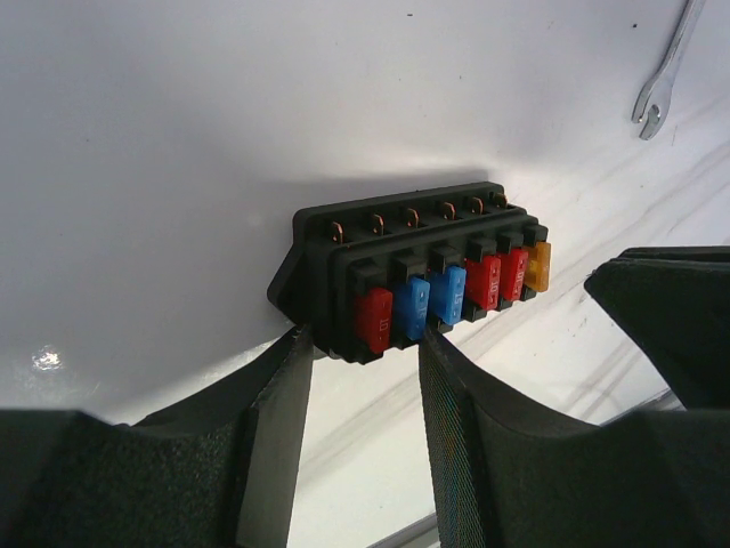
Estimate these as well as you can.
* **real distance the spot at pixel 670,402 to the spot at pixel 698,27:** 40.1cm.
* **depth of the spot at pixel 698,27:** 25.6cm.
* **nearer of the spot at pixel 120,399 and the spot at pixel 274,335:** The spot at pixel 120,399.
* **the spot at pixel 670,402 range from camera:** 49.6cm.
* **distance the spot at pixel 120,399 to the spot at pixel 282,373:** 6.1cm.
